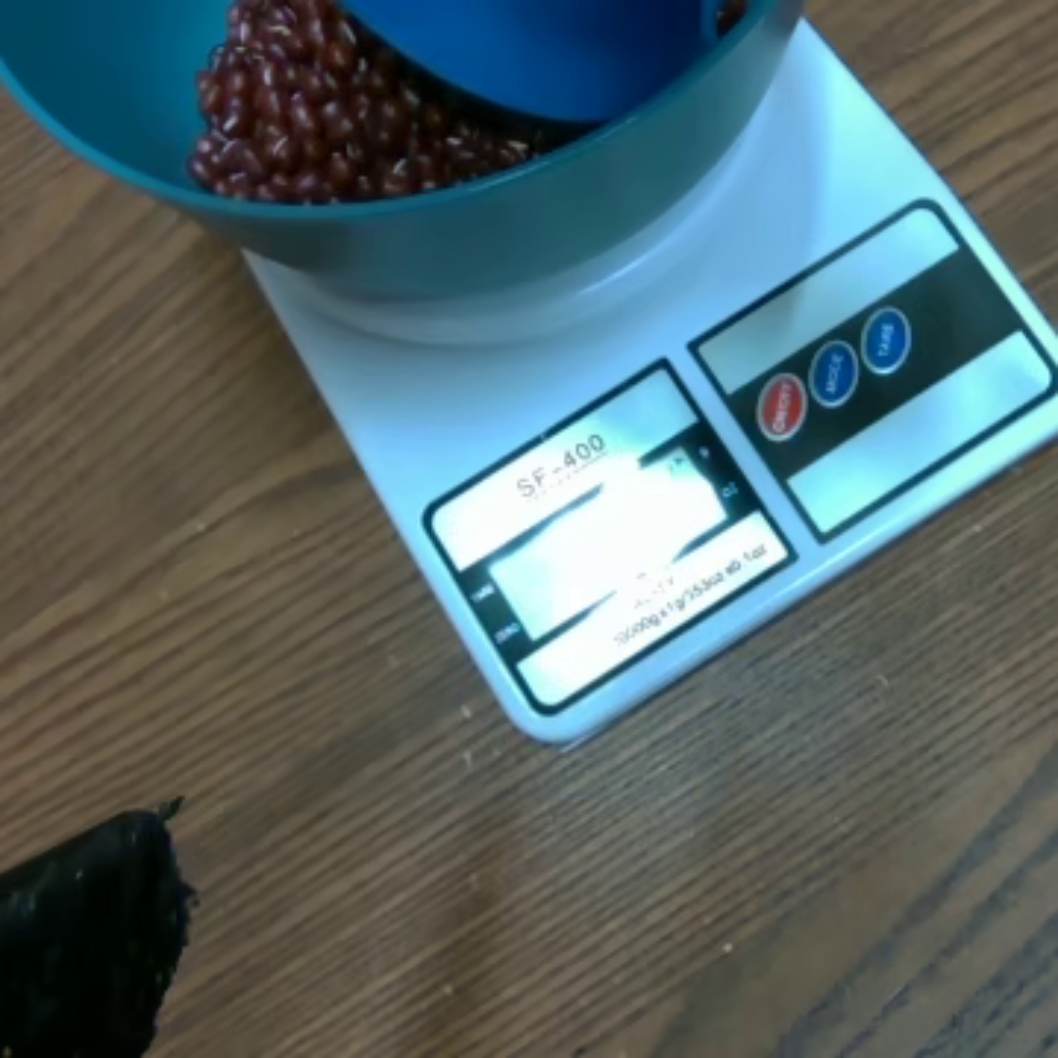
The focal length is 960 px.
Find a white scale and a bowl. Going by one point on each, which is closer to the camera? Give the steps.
White scale: at (656, 430), depth ≈ 21.8 cm
Bowl: at (95, 60), depth ≈ 18.9 cm
Depths: 18.9 < 21.8
Closer: bowl
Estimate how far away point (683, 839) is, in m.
0.214
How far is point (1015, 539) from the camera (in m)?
0.222
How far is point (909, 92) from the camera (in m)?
0.254
